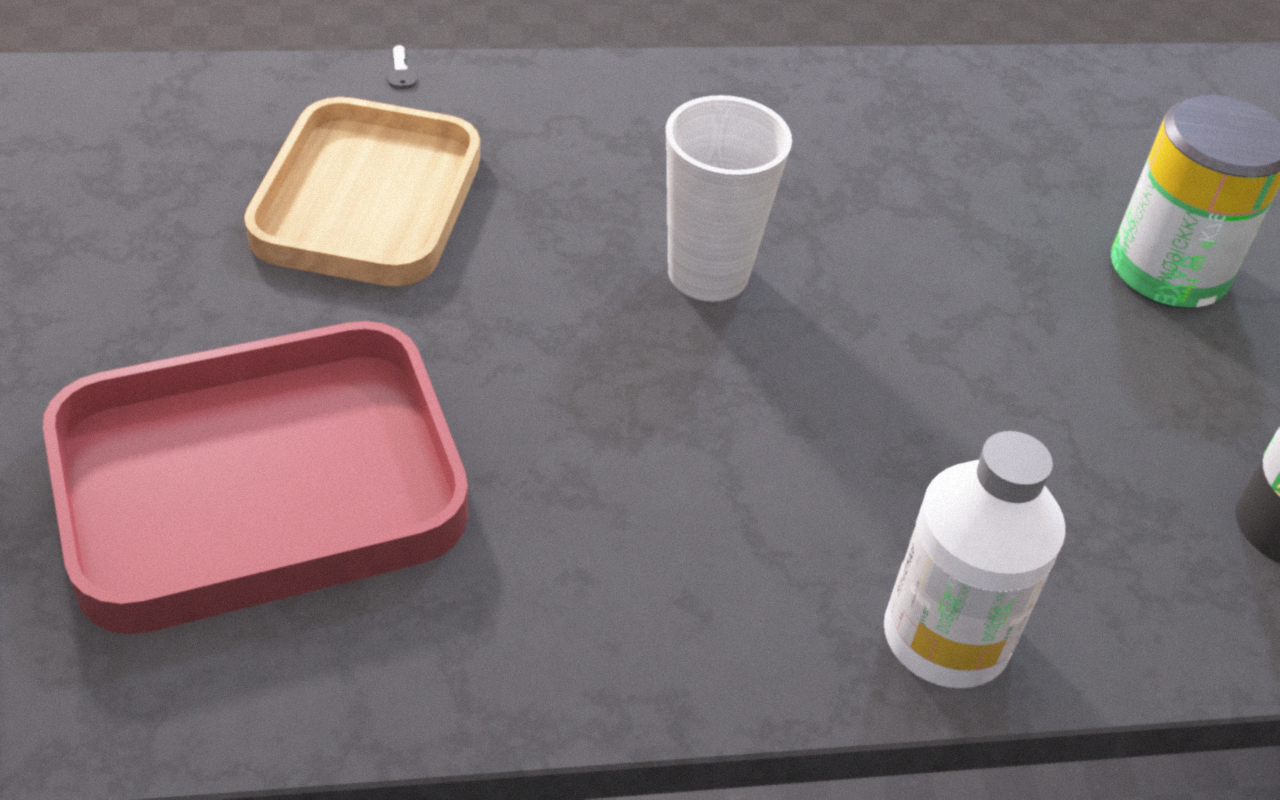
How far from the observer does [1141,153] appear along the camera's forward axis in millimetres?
1034

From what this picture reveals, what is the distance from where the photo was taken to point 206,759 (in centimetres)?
67.7

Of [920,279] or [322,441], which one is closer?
[322,441]

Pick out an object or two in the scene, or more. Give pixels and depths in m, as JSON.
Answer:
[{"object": "can", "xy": [1199, 201], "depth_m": 0.869}, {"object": "bottle", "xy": [976, 564], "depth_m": 0.666}]

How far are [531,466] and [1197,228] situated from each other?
41.0cm

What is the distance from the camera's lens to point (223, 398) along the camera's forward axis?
818 millimetres

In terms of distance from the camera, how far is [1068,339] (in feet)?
2.97

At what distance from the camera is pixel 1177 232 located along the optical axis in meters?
0.89

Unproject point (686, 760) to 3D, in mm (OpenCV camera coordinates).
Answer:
(21, 165, 696)

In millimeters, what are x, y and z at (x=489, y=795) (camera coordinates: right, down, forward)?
(-69, 180, 694)

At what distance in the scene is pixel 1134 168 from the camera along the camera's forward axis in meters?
1.02

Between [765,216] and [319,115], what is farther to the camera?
[319,115]

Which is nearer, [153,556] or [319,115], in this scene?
[153,556]

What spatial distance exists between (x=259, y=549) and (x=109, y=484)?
0.09 metres

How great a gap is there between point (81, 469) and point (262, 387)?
0.337 ft

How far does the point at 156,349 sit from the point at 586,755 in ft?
1.12

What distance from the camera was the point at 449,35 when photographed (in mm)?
2657

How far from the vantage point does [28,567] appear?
2.425 ft
